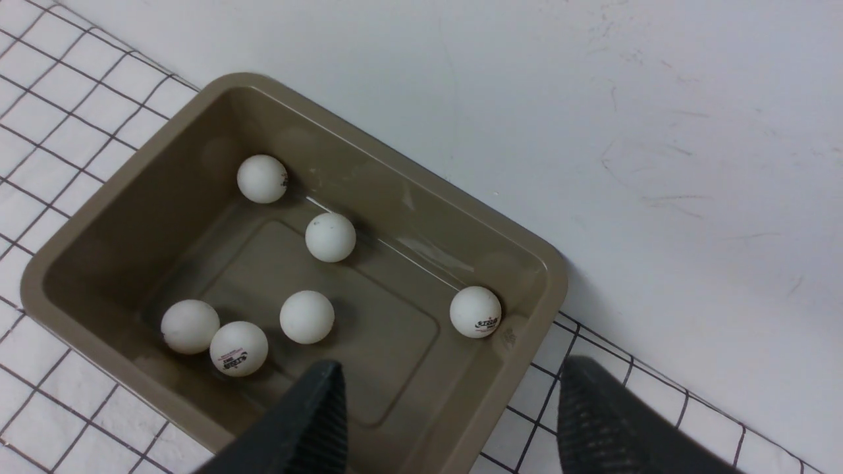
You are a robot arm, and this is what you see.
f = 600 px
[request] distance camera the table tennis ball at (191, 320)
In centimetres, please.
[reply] Approximately 42.8 centimetres.
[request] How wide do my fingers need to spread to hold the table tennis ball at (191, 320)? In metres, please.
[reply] Looks like 0.037 metres.
